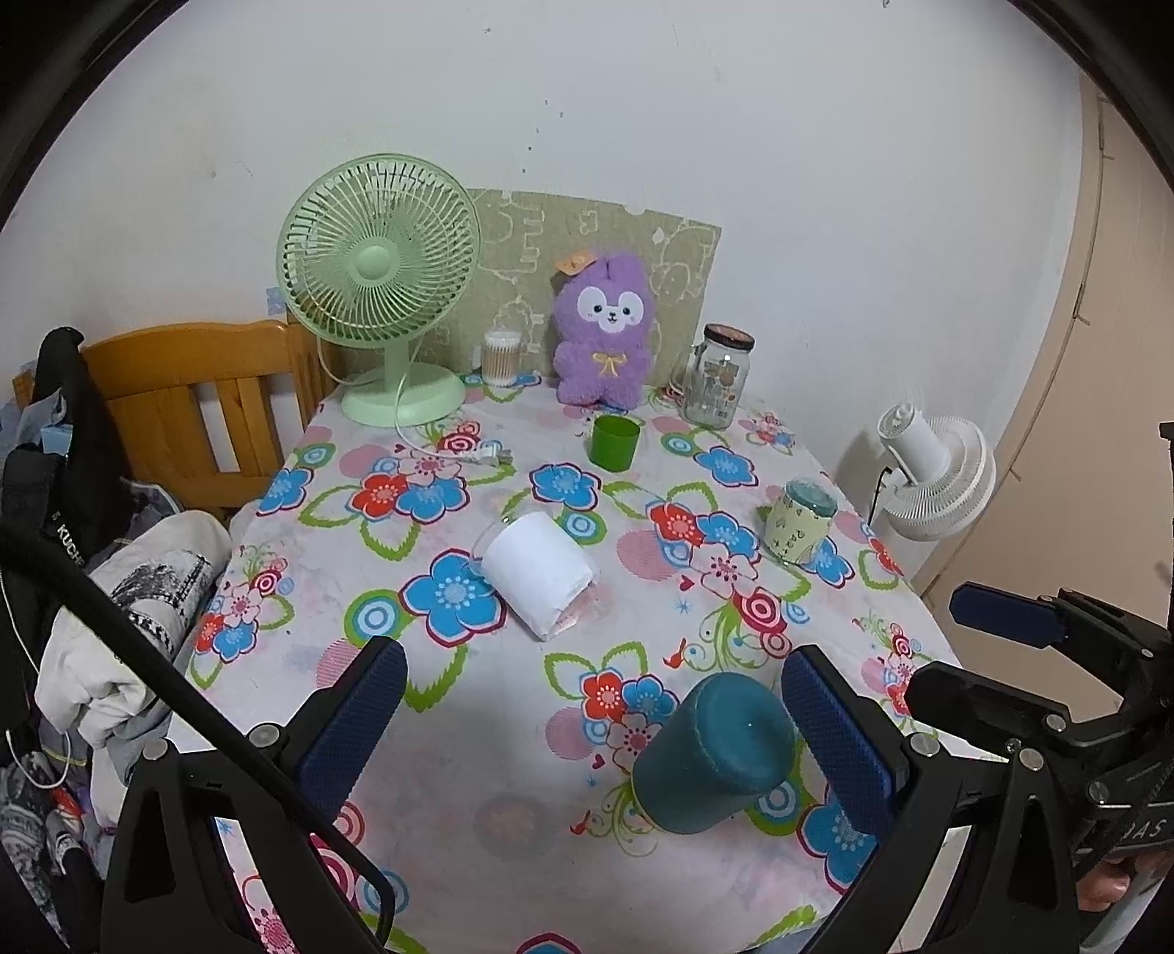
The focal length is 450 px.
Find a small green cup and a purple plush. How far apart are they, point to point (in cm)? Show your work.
Small green cup: at (613, 435), depth ≈ 48.0 cm
Purple plush: at (605, 310), depth ≈ 56.5 cm
Gap across the image ≈ 19.0 cm
Depth gap = 56.5 − 48.0 = 8.5 cm
Straight-line distance = √(gap across the image² + depth gap²) = √(19.0² + 8.5²) = 20.8 cm
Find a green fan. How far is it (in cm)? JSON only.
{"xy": [381, 243], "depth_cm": 34.1}
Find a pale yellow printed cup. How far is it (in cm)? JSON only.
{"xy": [805, 508], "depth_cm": 39.1}
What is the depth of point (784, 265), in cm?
62.1
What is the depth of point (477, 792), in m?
0.227
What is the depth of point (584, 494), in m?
0.468
